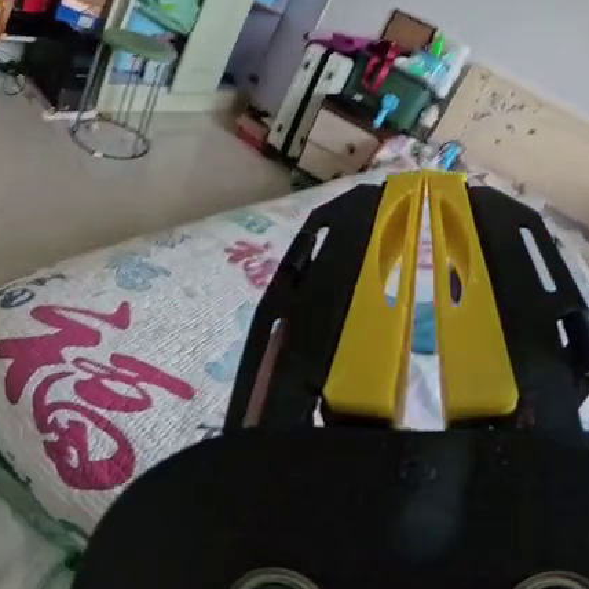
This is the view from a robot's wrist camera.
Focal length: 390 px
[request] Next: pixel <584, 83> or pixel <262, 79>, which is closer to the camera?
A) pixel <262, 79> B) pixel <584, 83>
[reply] B) pixel <584, 83>
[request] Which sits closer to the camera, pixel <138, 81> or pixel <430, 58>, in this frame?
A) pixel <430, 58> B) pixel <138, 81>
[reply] A) pixel <430, 58>
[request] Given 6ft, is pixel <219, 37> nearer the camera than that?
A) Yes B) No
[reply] B) No
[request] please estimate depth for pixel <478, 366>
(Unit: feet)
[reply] 0.2ft
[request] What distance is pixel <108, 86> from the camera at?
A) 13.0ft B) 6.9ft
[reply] B) 6.9ft
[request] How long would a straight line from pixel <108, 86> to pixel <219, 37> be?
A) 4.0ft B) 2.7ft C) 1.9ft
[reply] B) 2.7ft
